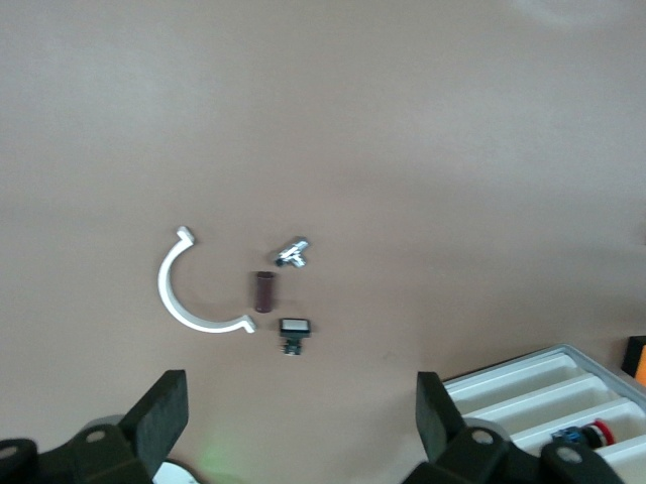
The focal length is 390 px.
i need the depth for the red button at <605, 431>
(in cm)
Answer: The depth is 57.6 centimetres.
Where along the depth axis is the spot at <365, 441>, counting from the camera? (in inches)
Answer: Somewhere near 29.5 inches.
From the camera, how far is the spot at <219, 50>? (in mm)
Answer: I'd estimate 531 millimetres.
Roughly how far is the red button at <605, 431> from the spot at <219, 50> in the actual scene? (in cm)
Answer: About 78.0 centimetres, straight-line.
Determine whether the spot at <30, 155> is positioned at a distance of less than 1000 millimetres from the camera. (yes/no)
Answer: Yes
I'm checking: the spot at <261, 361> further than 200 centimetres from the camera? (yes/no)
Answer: No
